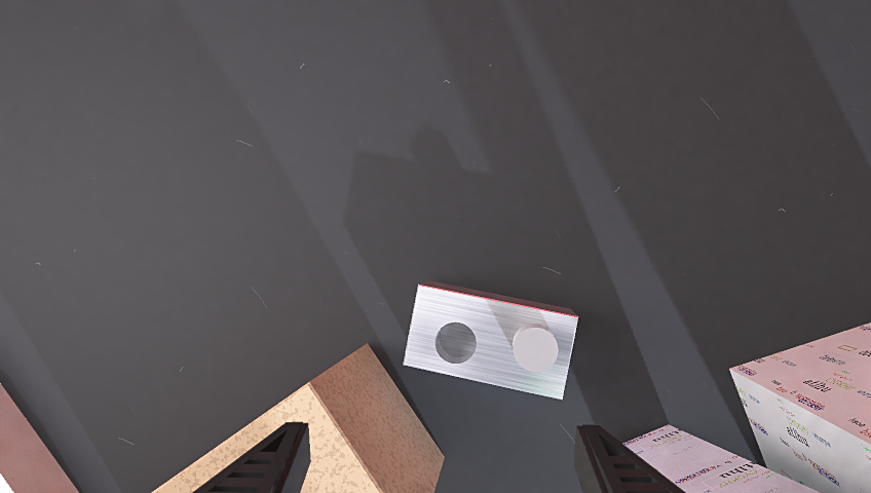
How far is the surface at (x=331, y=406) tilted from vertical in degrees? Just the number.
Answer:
1
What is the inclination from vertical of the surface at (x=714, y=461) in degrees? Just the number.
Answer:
0
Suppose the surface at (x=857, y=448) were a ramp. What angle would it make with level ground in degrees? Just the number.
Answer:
90
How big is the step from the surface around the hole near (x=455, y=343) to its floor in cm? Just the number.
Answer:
1.6
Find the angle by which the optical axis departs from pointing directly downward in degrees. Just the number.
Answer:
7
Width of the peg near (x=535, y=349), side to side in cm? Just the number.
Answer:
1.7
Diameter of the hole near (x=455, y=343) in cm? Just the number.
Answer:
1.7
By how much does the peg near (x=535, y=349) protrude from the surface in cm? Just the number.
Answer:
1.3
